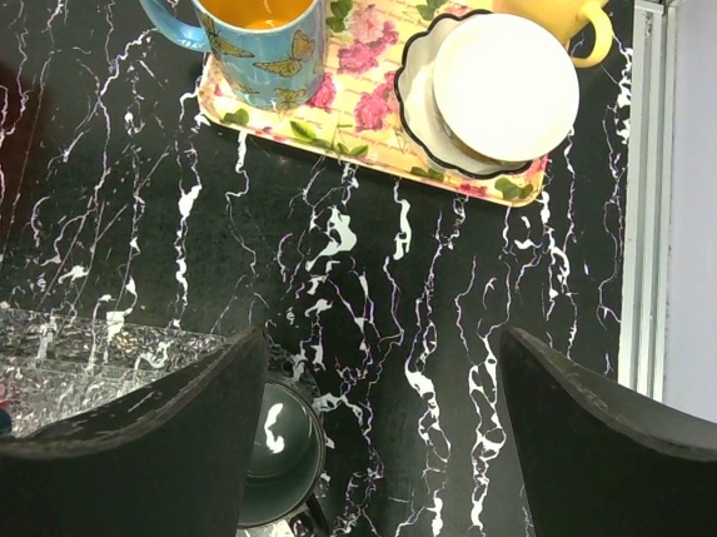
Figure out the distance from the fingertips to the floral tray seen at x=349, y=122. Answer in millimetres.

~312 millimetres

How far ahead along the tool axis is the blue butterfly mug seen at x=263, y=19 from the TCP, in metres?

~0.310 metres

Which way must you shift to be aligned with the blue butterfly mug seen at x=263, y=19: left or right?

left

